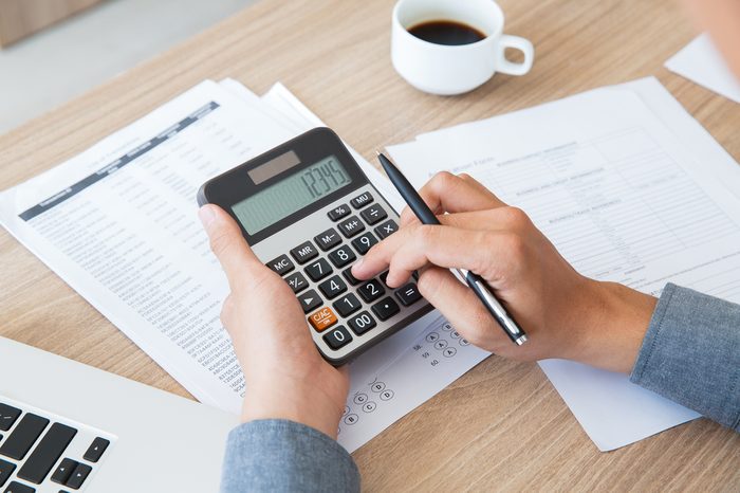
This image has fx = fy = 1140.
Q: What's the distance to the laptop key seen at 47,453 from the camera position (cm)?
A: ~60.7 centimeters
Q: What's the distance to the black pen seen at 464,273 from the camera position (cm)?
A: ~64.8 centimeters
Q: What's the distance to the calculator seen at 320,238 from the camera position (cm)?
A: ~69.8 centimeters
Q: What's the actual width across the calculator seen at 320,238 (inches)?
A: ~3.2 inches
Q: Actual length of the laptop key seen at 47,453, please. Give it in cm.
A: ~3.6 centimeters
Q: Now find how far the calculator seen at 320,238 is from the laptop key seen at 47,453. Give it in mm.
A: ~204 millimeters
